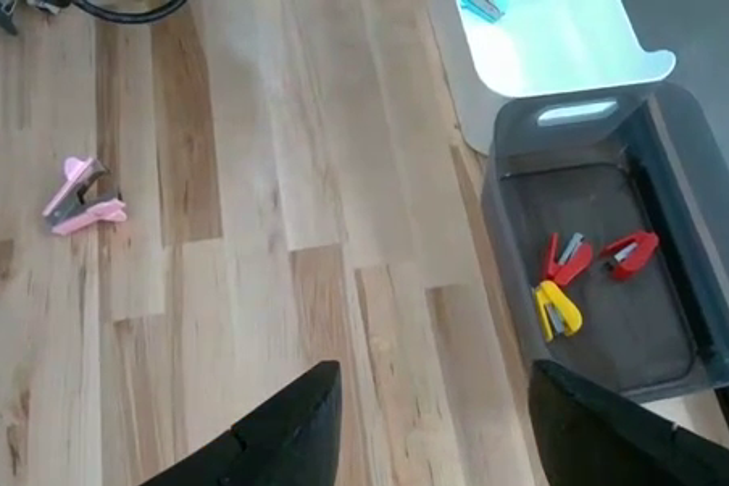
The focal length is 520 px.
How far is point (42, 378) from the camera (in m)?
0.336
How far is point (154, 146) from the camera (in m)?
0.395
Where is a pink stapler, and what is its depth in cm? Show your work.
Pixel: (73, 210)
Opposite edges: (71, 157), (88, 224)
Size in pixels = √((88 - 71)² + (224 - 157)²) = 69 px
Actual size ≈ 4.7 cm
Distance = focal length · actual size / size in pixels = 520 · 4.7 / 69 = 35.4 cm
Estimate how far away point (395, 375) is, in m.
0.350
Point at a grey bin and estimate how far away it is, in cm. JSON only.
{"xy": [691, 330], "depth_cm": 36.5}
